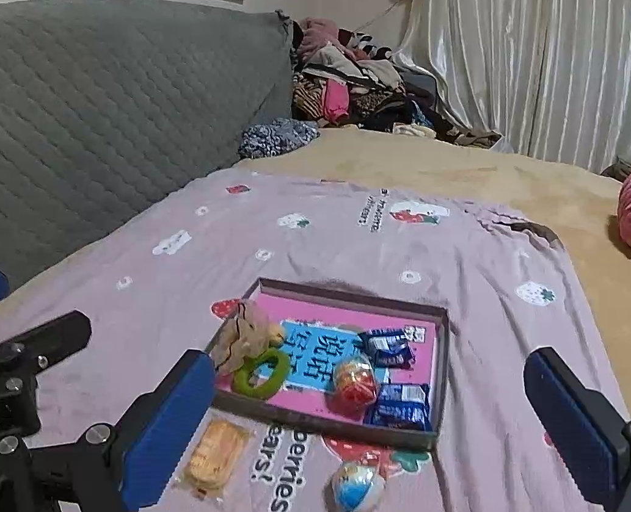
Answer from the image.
**Say the depth of the blue egg. Answer in mm.**
288

**How far away from the viewer does the red egg sit? Answer in mm.**
405

**Do you have the tray in sight?**
Yes

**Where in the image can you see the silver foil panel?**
Can't see any silver foil panel

